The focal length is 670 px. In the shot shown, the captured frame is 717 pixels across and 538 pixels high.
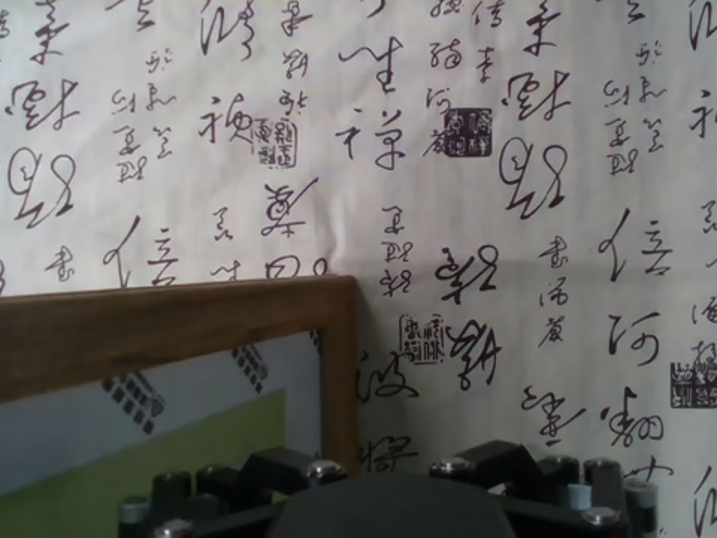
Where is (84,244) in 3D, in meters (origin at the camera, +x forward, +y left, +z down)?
(0.432, 0.170, -0.015)

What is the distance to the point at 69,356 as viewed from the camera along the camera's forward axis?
214 millimetres

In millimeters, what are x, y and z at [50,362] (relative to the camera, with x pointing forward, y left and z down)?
(207, 91, 28)

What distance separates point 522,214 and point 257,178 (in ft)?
0.552

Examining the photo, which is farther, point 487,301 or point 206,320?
point 487,301

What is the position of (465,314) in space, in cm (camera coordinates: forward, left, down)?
(42.4, -6.8, 2.9)

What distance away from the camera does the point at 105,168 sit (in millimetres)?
431

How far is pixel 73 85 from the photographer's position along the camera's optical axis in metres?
0.432

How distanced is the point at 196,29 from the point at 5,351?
11.49 inches

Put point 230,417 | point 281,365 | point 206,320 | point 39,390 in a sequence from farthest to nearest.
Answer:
1. point 281,365
2. point 230,417
3. point 206,320
4. point 39,390

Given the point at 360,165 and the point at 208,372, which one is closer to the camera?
the point at 208,372

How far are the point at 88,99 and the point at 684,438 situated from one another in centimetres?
43.0

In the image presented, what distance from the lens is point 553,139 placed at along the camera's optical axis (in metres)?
0.419

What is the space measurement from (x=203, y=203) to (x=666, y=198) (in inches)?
11.48

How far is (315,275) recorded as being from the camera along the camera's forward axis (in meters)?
0.390

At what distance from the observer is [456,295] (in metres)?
0.424

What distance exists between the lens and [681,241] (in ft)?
1.364

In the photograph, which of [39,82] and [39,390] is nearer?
[39,390]

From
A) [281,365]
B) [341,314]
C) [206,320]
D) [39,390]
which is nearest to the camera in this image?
[39,390]

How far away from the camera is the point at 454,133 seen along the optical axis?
422mm

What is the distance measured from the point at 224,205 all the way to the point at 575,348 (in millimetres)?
239

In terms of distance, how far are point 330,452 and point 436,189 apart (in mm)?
174

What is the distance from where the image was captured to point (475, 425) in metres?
0.424
